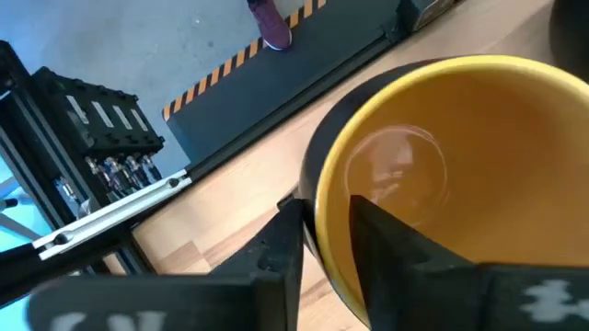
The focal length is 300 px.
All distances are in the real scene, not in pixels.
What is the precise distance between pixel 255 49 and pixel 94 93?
2.746 ft

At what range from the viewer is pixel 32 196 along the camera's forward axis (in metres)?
0.355

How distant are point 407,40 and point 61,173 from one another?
0.430m

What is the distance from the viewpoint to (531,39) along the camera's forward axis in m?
0.297

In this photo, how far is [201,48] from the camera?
1221 mm

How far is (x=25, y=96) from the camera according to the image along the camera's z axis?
34.7 cm

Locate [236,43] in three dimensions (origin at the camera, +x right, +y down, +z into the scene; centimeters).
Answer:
(-22.7, -49.9, 119.7)

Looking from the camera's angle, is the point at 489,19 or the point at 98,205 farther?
the point at 98,205

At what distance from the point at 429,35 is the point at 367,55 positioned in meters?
0.066

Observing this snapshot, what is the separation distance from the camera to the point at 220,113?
3.954 ft

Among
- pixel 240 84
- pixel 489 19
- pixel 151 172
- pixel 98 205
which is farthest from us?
pixel 240 84

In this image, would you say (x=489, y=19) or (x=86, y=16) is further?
(x=86, y=16)

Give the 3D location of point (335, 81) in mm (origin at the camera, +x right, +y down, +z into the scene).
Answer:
(48, -95, 329)

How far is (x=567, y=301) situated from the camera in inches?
1.32

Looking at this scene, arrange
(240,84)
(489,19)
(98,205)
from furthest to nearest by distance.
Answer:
(240,84)
(98,205)
(489,19)

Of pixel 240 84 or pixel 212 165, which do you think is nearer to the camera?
pixel 212 165

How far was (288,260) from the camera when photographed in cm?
6.4

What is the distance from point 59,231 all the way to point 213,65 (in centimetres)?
106.0

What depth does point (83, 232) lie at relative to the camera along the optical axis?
287 mm

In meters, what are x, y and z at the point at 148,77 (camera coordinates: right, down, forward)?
(-0.620, -0.381, 1.261)

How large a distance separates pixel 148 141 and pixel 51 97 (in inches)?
6.46

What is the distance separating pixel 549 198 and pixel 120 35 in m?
1.543

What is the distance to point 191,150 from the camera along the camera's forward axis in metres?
1.232
